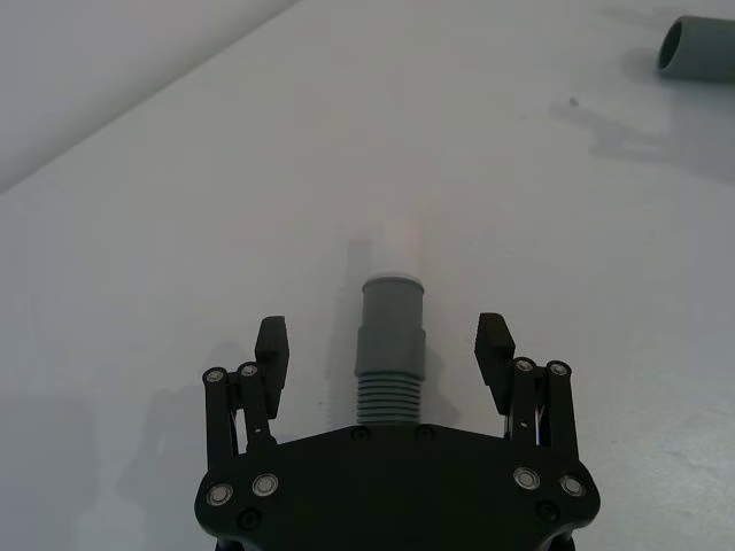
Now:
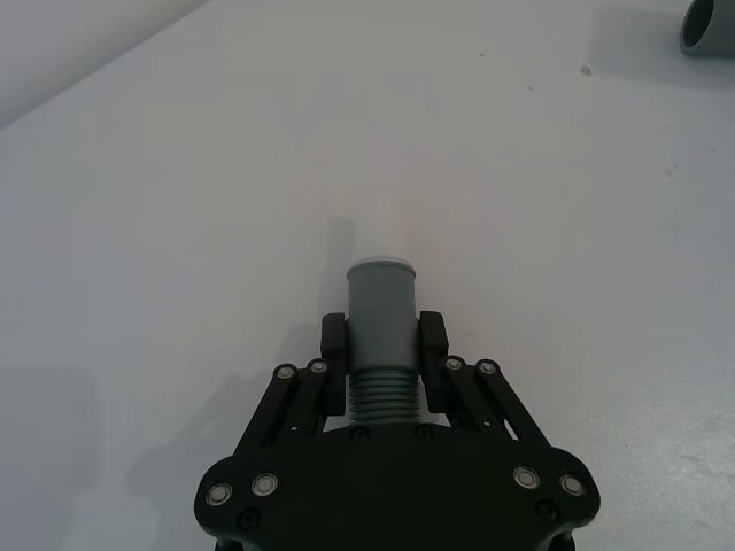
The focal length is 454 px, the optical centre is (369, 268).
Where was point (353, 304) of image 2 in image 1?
[365, 315]
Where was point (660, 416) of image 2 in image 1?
[645, 415]
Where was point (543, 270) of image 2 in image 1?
[535, 282]
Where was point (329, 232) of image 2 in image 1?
[339, 250]
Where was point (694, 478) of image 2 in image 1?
[677, 471]
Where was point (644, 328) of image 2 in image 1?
[630, 335]
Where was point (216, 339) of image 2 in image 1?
[238, 348]
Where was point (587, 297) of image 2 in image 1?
[576, 307]
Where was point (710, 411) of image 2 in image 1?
[691, 410]
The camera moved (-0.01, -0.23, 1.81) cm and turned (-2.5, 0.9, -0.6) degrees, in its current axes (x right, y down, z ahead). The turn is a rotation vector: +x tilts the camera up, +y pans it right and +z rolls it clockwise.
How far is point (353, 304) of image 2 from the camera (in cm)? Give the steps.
Same point in image 1: (365, 315)
Lens distortion: small
Corrected for the turn = (365, 315) rotated by (2.5, -0.9, 0.6) degrees = (358, 295)
Shift in y = 295 - 304 = -9 px, too small to triangulate
Depth by eye ≈ 16.3 cm
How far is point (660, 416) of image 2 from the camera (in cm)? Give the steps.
Same point in image 1: (645, 415)
Lens distortion: small
Corrected for the turn = (645, 415) rotated by (2.5, -0.9, 0.6) degrees = (630, 395)
Shift in x = 630 - 660 = -30 px
Pixels from centre = 630 - 369 = 261 px
Depth = (focal length × move right - pixels from centre × move ahead) / shift = (454 × (-0.01) - 261 × 1.81) / (-30) = (-4.54 - 472.41) / (-30) = -476.95 / (-30) = 15.9 cm
